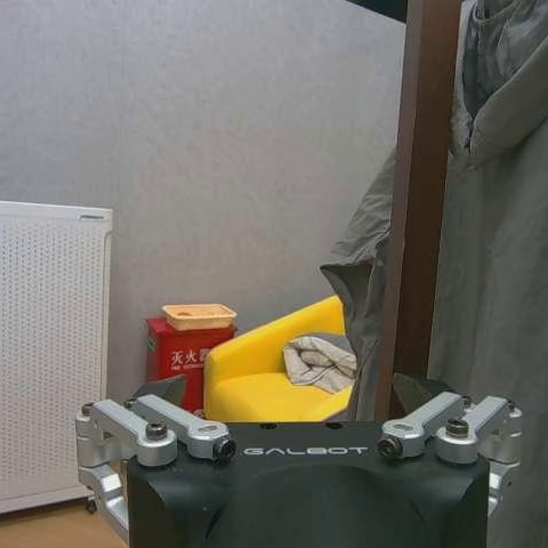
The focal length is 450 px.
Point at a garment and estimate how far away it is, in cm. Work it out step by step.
Location: (320, 360)
Edges: (320, 333), (320, 387)
Size in the image = 387 - 333 = 54 px
Actual size ≈ 22.4 cm
Distance from the camera = focal length * actual size / size in the image = 450 * 22.4 / 54 = 186.7 cm
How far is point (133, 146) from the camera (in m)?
1.816
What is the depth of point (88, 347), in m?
1.568
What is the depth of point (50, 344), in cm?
150.6
